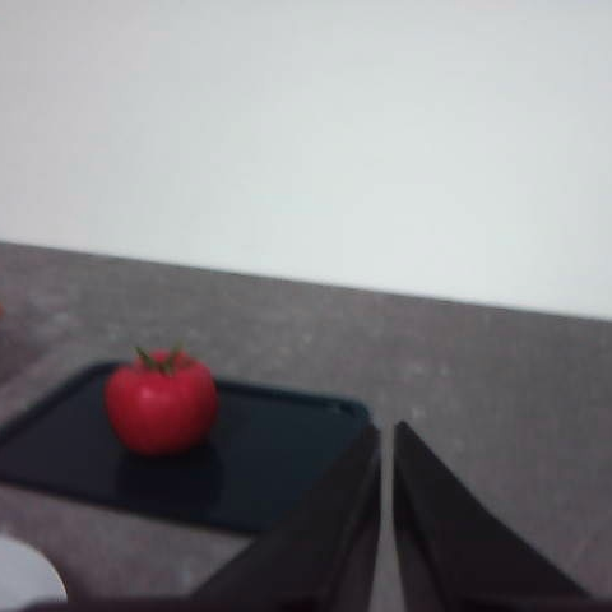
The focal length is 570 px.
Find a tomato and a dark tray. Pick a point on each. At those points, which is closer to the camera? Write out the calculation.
Tomato: at (160, 398), depth ≈ 39.5 cm
Dark tray: at (276, 439), depth ≈ 45.7 cm
Depths: 39.5 < 45.7
Closer to the camera: tomato
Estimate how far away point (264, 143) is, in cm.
72.4
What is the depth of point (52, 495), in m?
0.389
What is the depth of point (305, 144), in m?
0.714
